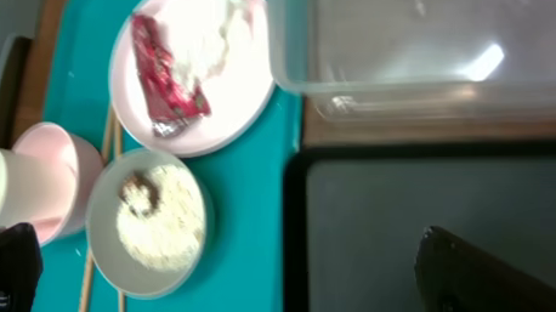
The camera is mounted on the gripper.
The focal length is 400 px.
Given that the plate at <236, 91> won't move, must the black tray at <375, 213> go left or right to reach it?
=> left
If we drive the gripper forward 10 cm, do the fingertips go past the point where they'd be even with the plate at <236, 91>? Write 1 for yes and 0 for no.
=> 0
If the black tray at <375, 213> were slid to the plate at <236, 91>, which way would it move in the image, down or up?
=> up
